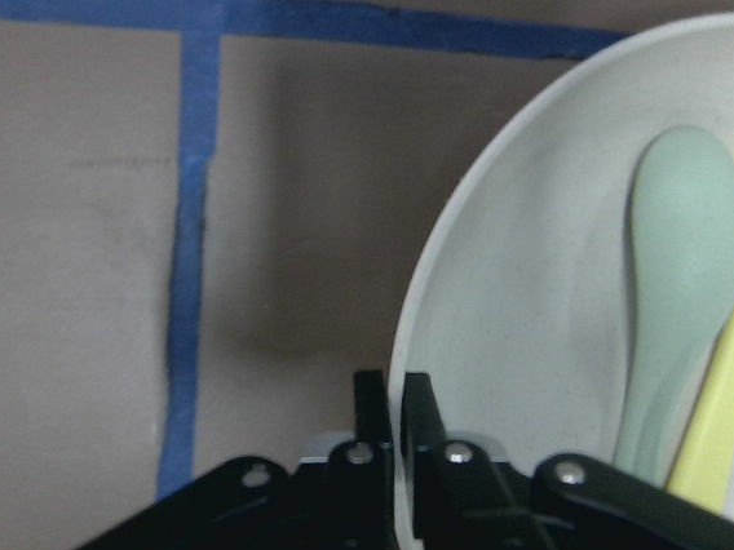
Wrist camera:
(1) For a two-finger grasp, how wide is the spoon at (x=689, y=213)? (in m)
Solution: 0.027
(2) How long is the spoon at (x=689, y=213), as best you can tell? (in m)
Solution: 0.095
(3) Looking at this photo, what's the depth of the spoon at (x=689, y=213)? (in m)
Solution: 0.166
